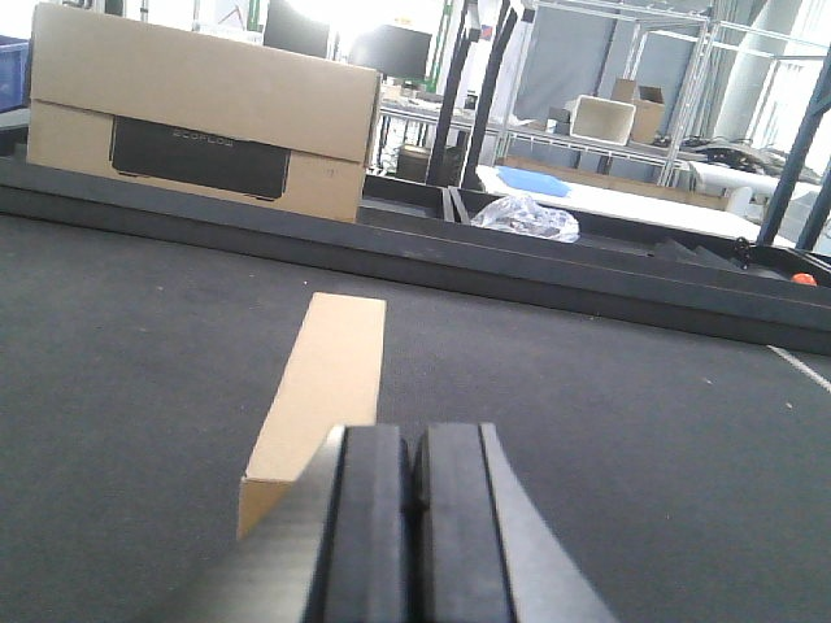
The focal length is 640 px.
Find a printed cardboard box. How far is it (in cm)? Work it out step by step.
Pixel: (195, 117)
Opposite edges: (31, 82), (367, 145)
Size in the image = √((367 − 31)² + (145 − 82)²) = 342 px
Actual size ≈ 46.3 cm
Distance from the camera = focal length × actual size ÷ size in the image = 640 × 46.3 ÷ 342 = 86.6 cm
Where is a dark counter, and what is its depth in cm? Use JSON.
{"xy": [625, 430], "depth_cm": 67.4}
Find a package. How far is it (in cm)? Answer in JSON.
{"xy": [322, 390], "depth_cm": 34.3}
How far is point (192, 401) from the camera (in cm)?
57.5
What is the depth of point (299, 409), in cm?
32.0
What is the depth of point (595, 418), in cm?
68.7
